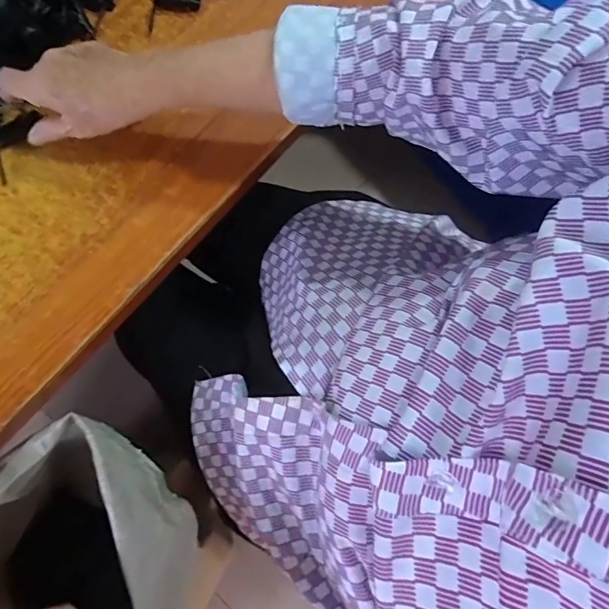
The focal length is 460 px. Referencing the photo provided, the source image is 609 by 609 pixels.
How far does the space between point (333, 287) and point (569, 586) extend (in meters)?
0.234

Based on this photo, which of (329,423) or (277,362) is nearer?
(329,423)

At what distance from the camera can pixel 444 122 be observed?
29.4cm

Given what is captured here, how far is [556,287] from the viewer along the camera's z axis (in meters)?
0.216

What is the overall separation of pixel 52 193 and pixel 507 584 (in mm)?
413

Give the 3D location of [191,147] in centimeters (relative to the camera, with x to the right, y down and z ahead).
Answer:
(-10.6, -14.7, 40.6)

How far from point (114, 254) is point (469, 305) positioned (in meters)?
0.283

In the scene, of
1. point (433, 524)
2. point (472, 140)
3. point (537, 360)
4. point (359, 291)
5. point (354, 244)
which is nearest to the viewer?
point (537, 360)

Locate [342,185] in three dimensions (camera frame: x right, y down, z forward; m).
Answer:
(0.084, -0.276, 1.033)

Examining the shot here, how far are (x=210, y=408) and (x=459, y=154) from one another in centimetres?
31.0

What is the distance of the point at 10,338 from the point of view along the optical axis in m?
0.363

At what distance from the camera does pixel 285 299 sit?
0.411 metres

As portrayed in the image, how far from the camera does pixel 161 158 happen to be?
0.400 metres

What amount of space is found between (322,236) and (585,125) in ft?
0.814

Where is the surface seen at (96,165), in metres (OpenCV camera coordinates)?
(-0.192, -0.128, 0.396)

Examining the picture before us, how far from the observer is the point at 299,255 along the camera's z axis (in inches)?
16.51

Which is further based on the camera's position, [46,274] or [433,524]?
[46,274]

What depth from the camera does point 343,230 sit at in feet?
1.483

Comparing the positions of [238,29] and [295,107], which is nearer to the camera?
[295,107]

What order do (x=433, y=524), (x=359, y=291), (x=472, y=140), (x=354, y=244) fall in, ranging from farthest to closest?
(x=354, y=244)
(x=359, y=291)
(x=472, y=140)
(x=433, y=524)

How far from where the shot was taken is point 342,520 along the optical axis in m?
0.296

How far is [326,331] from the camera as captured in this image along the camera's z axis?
0.352m

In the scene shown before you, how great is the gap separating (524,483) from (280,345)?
21.2cm
